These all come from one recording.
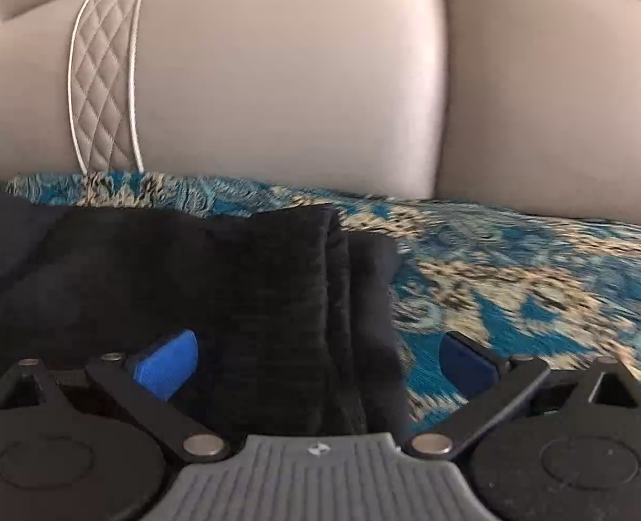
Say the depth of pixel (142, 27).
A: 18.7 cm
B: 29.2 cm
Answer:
B
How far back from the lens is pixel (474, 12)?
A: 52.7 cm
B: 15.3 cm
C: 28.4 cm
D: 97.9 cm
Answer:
C
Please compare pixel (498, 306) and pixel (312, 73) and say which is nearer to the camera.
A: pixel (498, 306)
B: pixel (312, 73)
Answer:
A
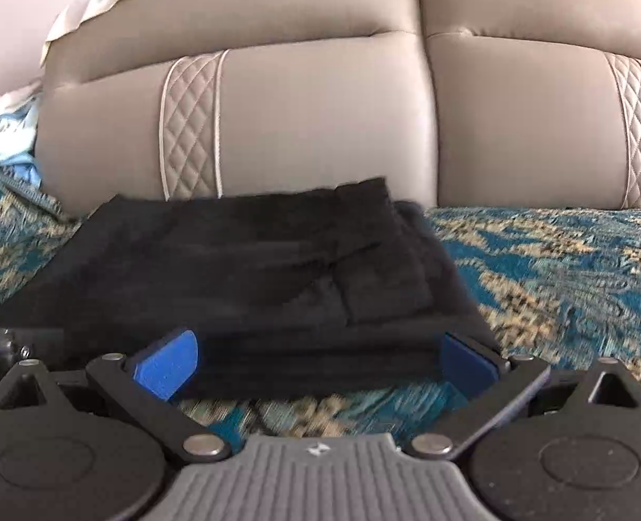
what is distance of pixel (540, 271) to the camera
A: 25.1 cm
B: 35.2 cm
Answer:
A
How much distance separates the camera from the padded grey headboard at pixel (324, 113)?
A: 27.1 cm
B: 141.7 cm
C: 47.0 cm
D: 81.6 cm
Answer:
C
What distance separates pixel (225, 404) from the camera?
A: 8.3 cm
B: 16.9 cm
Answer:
B
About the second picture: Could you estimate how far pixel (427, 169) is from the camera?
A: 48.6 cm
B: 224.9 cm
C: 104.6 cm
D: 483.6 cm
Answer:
A
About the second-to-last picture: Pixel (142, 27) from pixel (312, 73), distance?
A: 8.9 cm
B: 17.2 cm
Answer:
B
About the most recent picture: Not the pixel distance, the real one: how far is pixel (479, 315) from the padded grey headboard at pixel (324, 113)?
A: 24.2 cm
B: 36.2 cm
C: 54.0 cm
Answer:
B
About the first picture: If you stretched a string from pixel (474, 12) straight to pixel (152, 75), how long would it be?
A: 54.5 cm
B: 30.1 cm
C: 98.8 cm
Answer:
B
